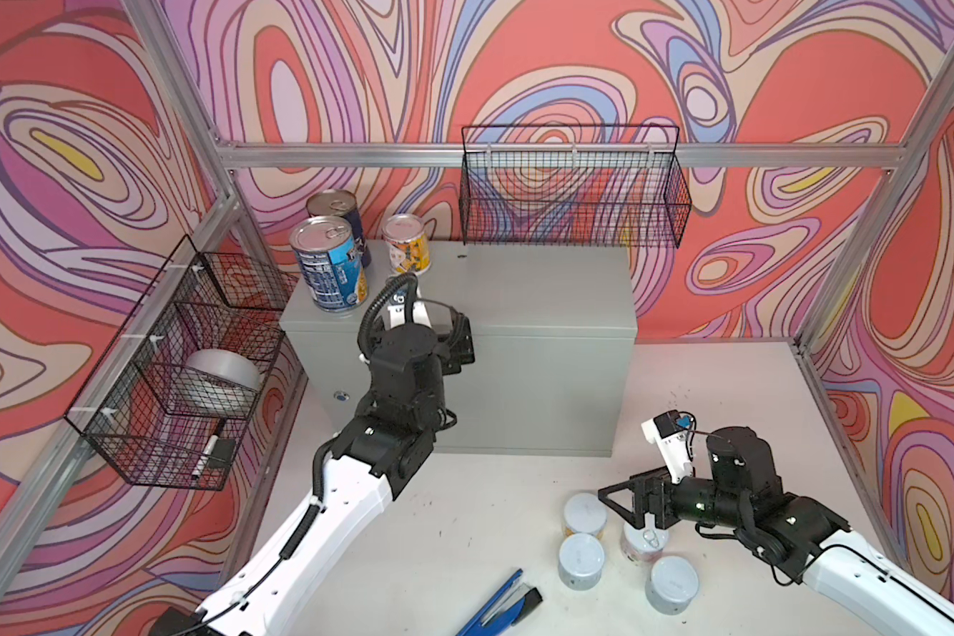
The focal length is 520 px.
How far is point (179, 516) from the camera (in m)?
0.834
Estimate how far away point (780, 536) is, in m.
0.558
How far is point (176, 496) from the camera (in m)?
0.826
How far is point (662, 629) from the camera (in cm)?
83.1
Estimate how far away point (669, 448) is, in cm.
69.8
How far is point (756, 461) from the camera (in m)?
0.579
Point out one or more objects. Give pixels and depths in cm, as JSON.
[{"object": "white tape roll", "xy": [219, 377], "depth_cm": 72.9}]
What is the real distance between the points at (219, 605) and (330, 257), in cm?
46.5
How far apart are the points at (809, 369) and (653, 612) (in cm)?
75.8
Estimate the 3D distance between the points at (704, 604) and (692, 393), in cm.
45.6
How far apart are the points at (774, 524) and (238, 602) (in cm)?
52.0
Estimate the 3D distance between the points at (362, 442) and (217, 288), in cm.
55.2
